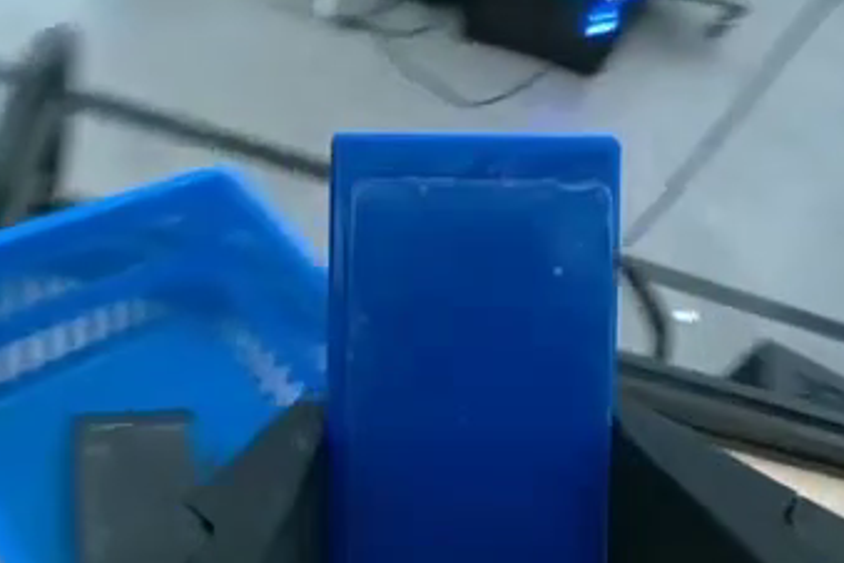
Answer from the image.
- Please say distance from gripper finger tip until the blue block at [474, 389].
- Something like 0.018 meters.
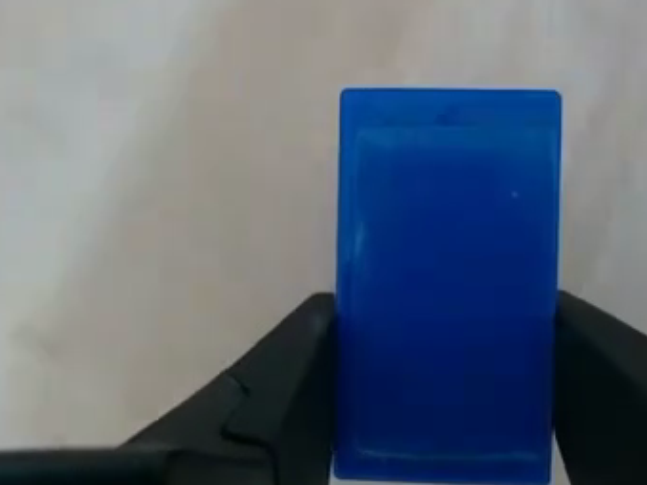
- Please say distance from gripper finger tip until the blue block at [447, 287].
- Something like 0.018 meters.
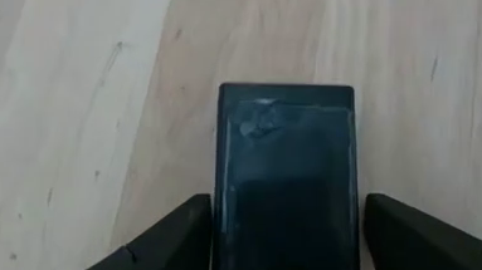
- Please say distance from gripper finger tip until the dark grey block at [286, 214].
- Something like 0.016 meters.
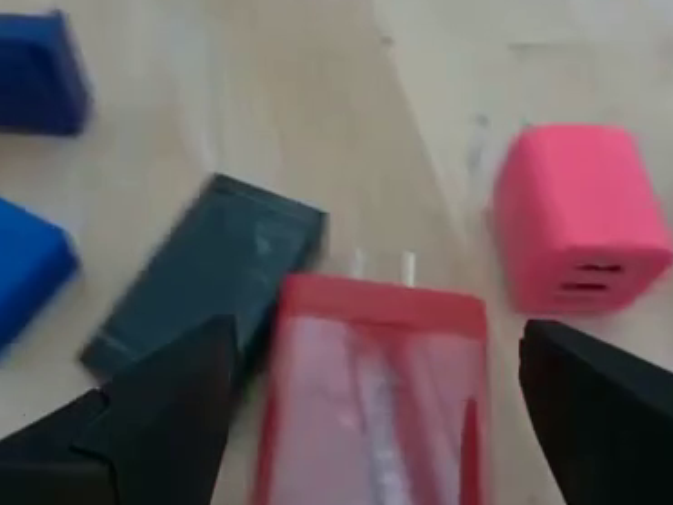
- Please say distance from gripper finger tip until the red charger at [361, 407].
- Something like 0.013 meters.
